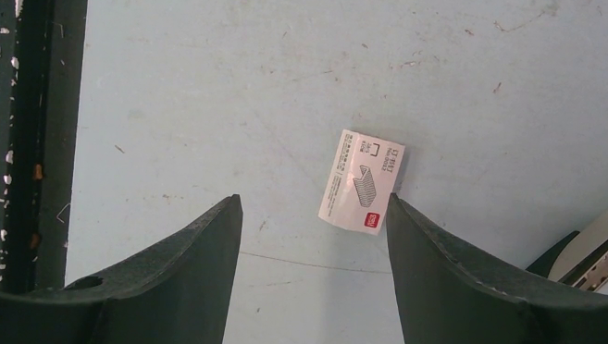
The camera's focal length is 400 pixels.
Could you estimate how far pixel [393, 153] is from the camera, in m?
About 0.222 meters from the camera.

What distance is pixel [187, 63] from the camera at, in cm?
Pixel [187, 63] sits about 23.0 centimeters away.

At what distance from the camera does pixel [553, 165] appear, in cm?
24.2 centimeters.

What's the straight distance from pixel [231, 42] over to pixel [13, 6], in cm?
approx 12.1 centimeters

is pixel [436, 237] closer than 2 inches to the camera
No.

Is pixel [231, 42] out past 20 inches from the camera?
No.

